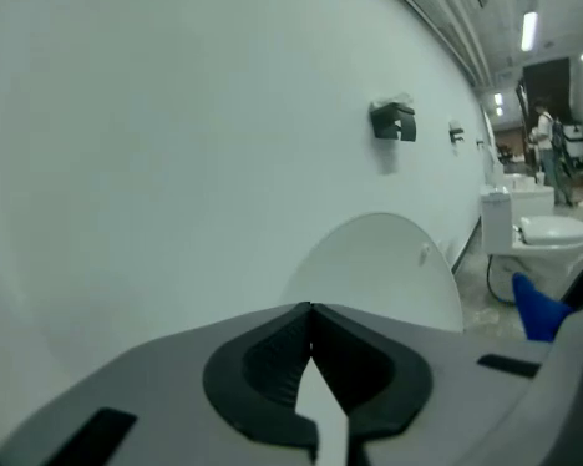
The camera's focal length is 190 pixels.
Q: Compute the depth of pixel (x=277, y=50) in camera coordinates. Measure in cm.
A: 38.6
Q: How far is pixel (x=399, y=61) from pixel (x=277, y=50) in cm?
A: 80.6
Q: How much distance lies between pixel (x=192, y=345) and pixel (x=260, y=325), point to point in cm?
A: 3.3
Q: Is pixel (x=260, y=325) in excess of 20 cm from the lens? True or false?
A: false
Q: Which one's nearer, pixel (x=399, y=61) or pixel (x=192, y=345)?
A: pixel (x=192, y=345)
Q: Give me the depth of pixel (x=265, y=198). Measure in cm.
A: 42.5
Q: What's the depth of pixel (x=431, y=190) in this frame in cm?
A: 84.0
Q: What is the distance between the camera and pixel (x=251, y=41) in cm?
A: 34.8
